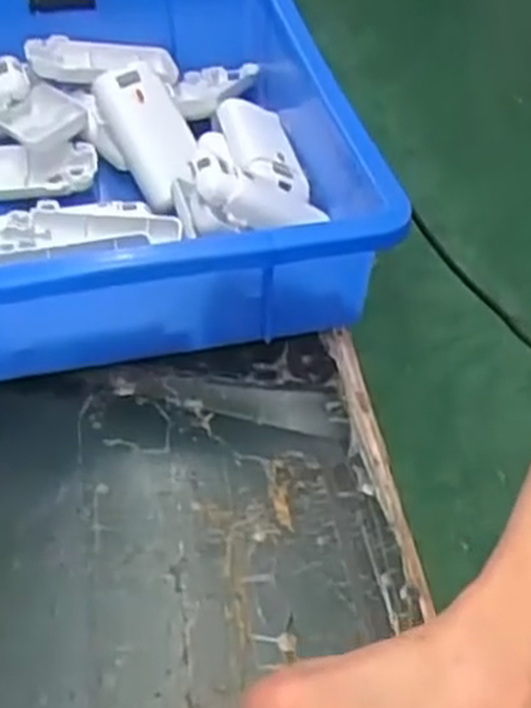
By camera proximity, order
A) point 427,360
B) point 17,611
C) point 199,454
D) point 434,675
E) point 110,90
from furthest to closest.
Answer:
point 427,360 > point 110,90 > point 199,454 > point 17,611 > point 434,675

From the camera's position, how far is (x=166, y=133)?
54.0 cm

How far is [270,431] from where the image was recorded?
42.3 cm

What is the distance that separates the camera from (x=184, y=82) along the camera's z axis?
1.984ft

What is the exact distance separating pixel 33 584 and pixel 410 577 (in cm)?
15.8

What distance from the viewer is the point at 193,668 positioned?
0.343m

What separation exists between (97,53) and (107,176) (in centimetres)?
10.8

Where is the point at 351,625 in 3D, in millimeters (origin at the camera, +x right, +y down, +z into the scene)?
(35, 110, 356)

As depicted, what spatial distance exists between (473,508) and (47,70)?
96.9cm

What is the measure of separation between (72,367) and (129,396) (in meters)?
0.033

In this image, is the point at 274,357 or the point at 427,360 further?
the point at 427,360

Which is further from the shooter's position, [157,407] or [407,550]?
[157,407]

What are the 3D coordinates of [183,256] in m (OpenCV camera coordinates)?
(-0.036, -0.043, 0.394)

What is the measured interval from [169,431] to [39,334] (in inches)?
3.01

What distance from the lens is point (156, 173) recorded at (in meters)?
0.542

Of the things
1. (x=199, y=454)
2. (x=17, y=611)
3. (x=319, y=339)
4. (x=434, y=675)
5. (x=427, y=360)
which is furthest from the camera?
(x=427, y=360)

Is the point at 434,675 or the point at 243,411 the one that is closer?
the point at 434,675

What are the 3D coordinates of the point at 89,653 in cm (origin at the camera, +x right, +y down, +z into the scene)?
(-7.0, 11.9, 34.6)

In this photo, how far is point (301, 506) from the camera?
39.7 cm

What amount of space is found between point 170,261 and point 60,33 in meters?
0.282

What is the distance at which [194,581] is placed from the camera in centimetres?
36.8

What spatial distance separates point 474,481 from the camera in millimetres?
1366

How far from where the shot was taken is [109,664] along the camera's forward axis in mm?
344
